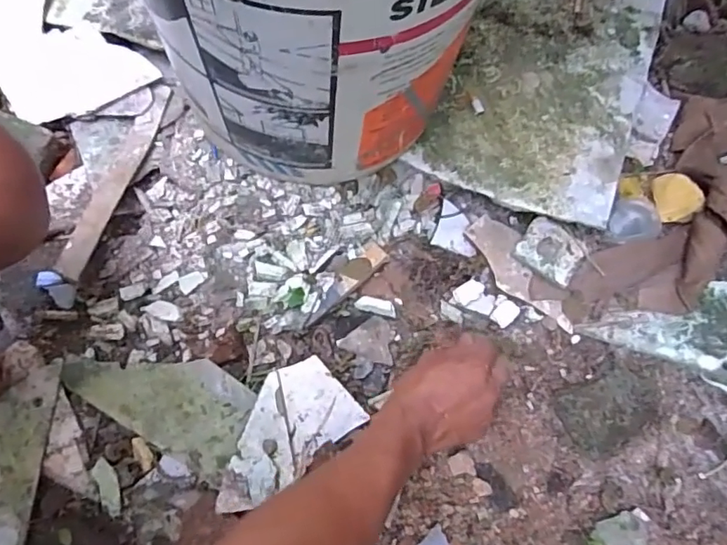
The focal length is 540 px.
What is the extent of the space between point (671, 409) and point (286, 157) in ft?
1.415

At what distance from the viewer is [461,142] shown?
56.2cm

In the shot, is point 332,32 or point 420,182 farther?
point 420,182

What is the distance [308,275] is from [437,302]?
132mm

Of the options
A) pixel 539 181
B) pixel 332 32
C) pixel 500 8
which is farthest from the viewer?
pixel 500 8

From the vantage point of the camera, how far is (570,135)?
1.868 feet

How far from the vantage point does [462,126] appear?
0.568 m

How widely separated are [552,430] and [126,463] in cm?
39.4

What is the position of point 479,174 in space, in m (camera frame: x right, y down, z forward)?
(0.118, -0.100, 0.549)

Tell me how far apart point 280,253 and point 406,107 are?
184 millimetres

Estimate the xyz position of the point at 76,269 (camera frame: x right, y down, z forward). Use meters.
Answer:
(-0.273, -0.003, 0.512)

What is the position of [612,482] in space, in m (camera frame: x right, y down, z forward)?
(0.227, 0.192, 0.492)

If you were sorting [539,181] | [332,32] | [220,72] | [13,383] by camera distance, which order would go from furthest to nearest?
[539,181] → [13,383] → [220,72] → [332,32]

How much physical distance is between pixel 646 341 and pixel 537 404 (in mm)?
126

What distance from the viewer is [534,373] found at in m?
0.525

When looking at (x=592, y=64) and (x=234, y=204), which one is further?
(x=592, y=64)

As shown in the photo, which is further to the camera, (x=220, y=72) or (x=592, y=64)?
(x=592, y=64)

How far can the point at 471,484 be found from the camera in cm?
48.9

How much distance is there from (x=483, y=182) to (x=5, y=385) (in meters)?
0.483

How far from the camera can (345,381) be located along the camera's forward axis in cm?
51.1

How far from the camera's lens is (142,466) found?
484 millimetres

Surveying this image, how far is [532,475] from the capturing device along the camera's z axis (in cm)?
48.8

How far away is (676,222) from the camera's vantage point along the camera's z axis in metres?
0.564
